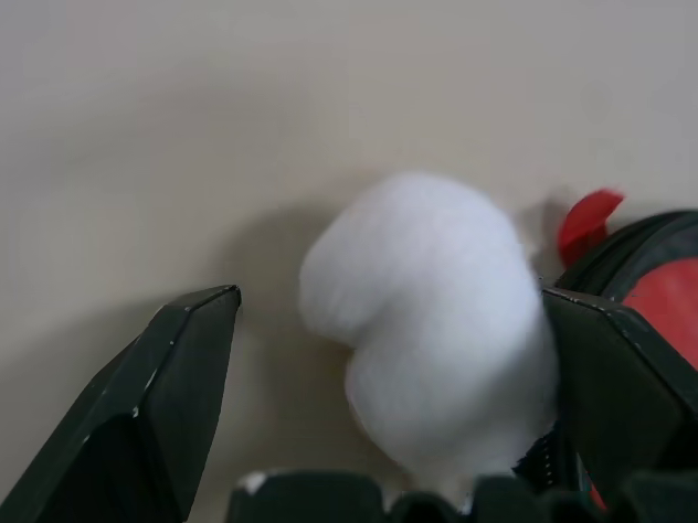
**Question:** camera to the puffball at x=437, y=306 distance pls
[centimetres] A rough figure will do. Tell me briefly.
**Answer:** Close to 8 cm.

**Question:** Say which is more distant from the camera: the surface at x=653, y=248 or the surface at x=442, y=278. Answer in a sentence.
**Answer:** The surface at x=653, y=248 is farther.

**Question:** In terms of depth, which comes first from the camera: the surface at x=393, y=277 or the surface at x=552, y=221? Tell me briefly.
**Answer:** Should be the surface at x=393, y=277.

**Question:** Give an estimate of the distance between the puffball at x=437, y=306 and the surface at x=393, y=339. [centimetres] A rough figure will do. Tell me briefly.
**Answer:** About 1 cm, straight-line.

